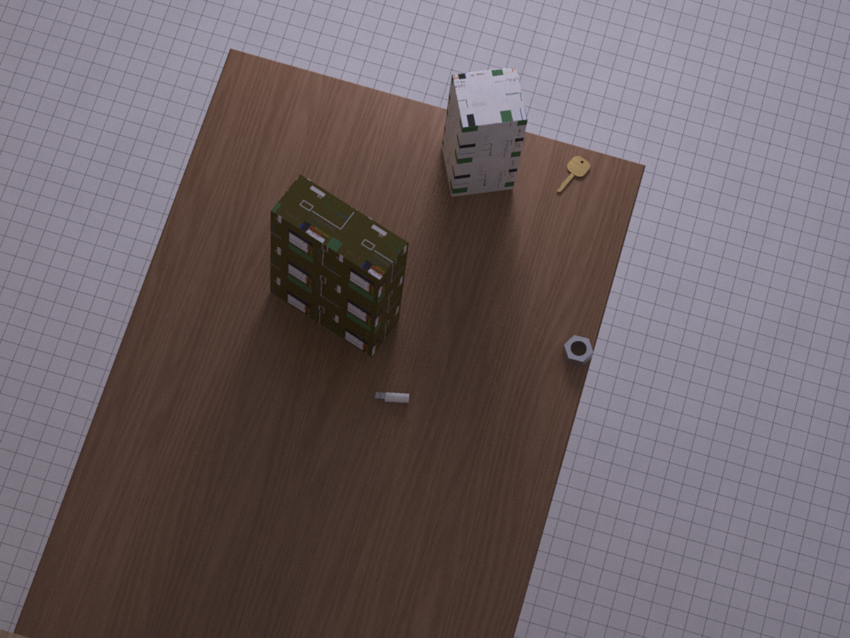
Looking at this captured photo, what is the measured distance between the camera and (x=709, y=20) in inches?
156.87

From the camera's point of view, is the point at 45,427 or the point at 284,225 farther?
the point at 45,427

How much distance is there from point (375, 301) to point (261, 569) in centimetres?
34.5

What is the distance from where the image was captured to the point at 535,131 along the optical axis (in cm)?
387.9

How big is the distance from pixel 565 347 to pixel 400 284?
23.6cm

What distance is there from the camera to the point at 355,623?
2813 mm

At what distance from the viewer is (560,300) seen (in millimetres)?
2999

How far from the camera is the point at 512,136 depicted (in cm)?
292.3

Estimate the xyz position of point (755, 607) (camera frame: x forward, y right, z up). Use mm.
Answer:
(3575, 493, -430)

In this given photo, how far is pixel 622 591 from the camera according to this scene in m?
3.573

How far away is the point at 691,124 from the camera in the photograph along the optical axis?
3.902 meters

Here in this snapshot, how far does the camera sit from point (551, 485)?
289.8 cm

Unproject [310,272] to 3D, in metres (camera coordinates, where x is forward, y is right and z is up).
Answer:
(2.850, -0.136, 0.055)

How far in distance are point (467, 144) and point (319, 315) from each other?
277mm

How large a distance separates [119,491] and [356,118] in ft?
1.919

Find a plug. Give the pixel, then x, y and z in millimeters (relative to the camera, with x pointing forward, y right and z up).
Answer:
[392,397], at (2920, -39, -95)

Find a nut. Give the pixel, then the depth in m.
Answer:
(578, 343), 2.966 m

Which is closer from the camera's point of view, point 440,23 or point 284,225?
point 284,225

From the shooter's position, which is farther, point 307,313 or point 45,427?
point 45,427
